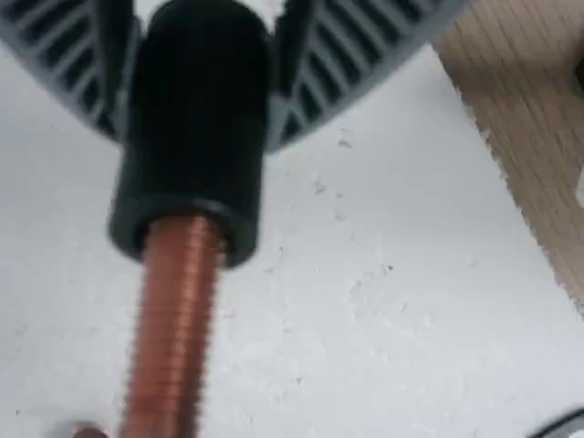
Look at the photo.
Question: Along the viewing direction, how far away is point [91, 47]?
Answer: 2.2 inches.

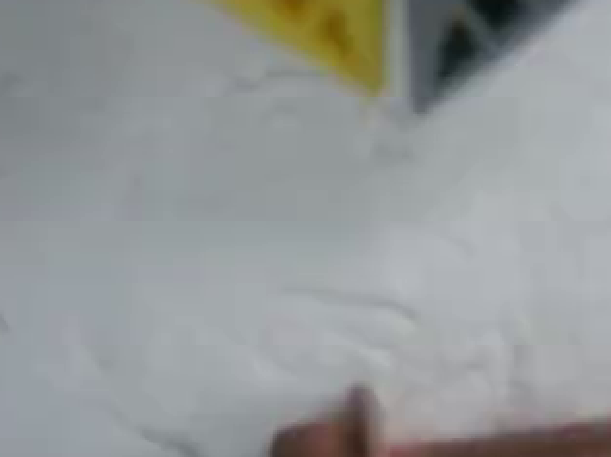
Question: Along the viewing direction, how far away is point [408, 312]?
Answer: 5.7 inches.

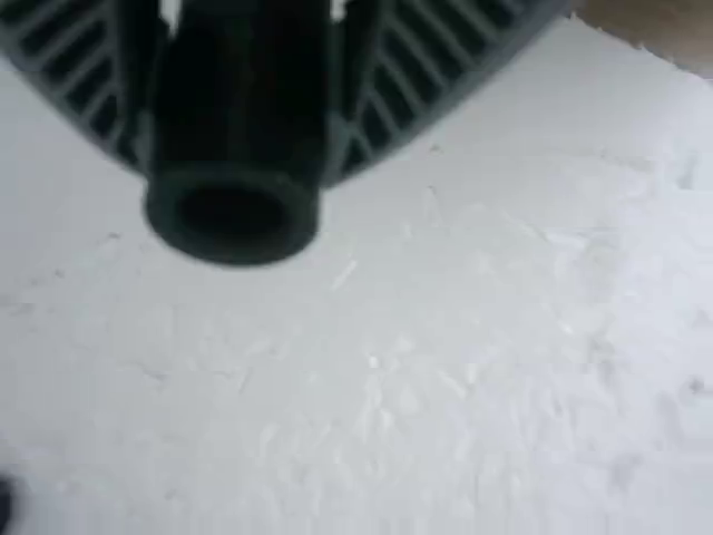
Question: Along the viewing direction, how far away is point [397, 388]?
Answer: 10.8 inches.

